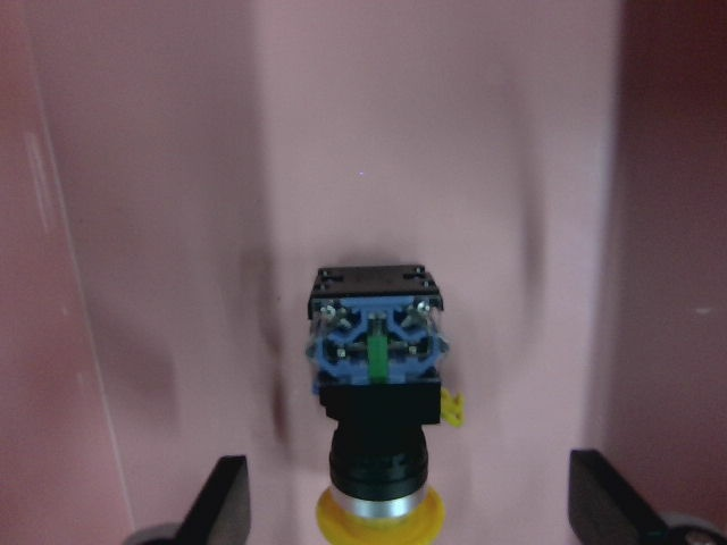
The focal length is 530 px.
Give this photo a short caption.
Electrical switch lying on a pinkish surface
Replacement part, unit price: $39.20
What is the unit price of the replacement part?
$39.20
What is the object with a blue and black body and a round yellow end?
A push-button switch
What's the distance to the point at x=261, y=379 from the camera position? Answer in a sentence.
From the lens, the point at x=261, y=379 is about 0.16 meters away.
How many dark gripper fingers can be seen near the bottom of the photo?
Two
